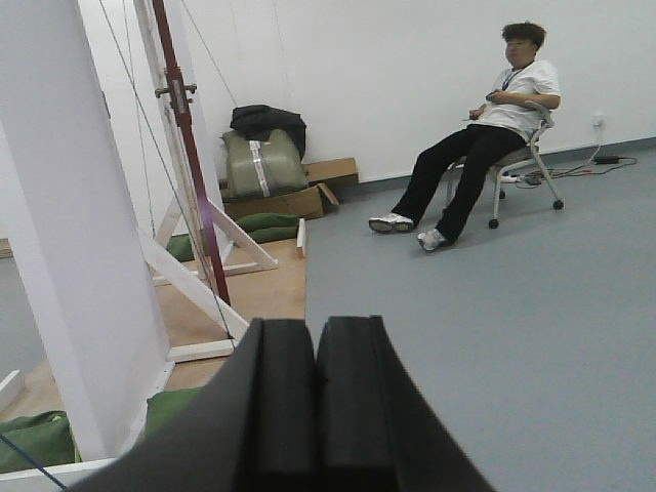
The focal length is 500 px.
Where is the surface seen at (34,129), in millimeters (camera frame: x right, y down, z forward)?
(-727, -244, 1331)

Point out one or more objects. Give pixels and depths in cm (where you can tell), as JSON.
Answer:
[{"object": "metal fitting", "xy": [177, 92]}, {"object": "seated person", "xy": [482, 132], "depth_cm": 306.2}]

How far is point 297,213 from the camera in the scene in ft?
12.64

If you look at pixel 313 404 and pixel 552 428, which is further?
pixel 552 428

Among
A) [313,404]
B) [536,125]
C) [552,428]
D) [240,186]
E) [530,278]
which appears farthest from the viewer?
[240,186]

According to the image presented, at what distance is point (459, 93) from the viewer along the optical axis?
4.13 metres

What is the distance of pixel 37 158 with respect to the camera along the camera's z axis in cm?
132.3

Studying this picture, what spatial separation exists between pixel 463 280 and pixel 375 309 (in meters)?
0.47

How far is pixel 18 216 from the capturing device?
1261mm

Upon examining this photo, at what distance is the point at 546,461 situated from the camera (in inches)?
50.28

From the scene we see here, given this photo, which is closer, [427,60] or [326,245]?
[326,245]

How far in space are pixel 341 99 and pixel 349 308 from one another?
7.657 feet

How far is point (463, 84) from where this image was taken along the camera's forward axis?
4.11 meters

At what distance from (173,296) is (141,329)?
3.002 feet

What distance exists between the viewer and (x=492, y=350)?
179.3 centimetres

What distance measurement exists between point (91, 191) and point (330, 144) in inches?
112.58

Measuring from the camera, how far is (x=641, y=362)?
159.5cm

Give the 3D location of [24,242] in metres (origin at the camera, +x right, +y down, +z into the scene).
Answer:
(-0.725, 0.047, 1.280)
